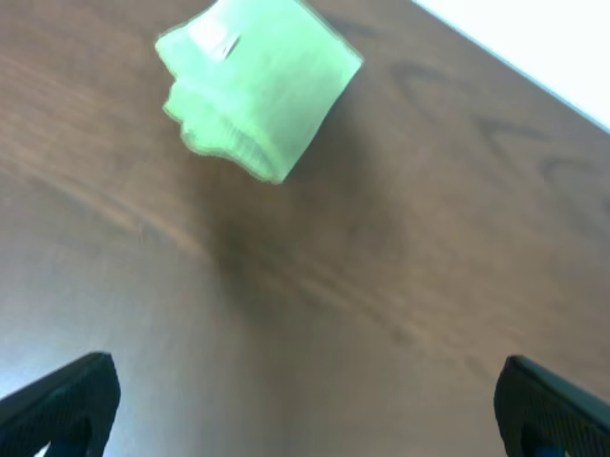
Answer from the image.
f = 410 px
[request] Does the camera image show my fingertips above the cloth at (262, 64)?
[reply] No.
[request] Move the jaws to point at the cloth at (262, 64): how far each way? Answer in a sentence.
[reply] You point straight at the cloth after moving 3.1 cm to the left and 4.7 cm up.
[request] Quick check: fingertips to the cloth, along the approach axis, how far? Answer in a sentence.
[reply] The axial distance from the jaws to the cloth is 27.1 cm.
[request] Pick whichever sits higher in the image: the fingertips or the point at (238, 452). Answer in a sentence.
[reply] The fingertips are higher in the image.
